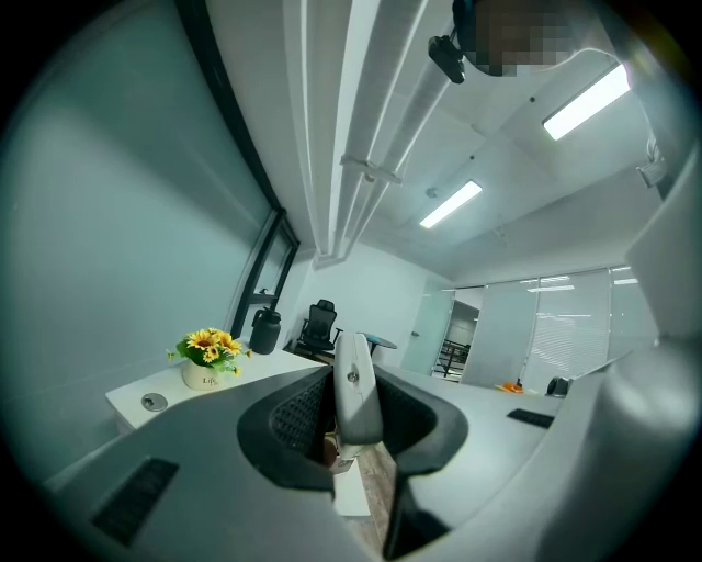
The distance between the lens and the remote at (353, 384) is 3.1 in.
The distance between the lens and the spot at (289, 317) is 88.1 in.
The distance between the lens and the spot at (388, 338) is 131.9 in.
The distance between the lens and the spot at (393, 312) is 135.4 in.
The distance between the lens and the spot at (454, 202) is 73.6 in.
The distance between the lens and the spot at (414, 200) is 107.6 in.
